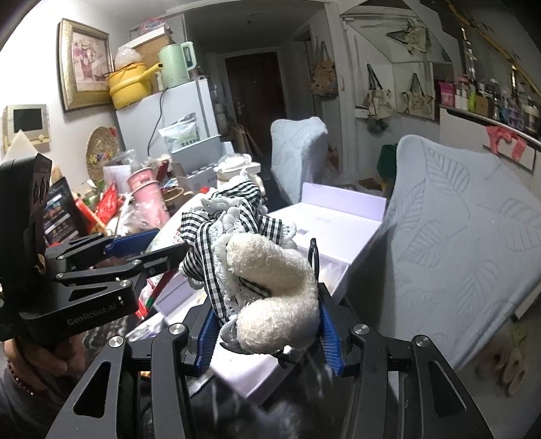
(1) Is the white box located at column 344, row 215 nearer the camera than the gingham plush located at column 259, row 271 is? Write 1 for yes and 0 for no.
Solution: 0
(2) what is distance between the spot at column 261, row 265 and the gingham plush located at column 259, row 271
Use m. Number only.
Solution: 0.003
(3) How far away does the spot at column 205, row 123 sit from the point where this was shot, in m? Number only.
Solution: 0.959
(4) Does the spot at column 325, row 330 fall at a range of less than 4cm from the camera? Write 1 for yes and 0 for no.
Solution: 0
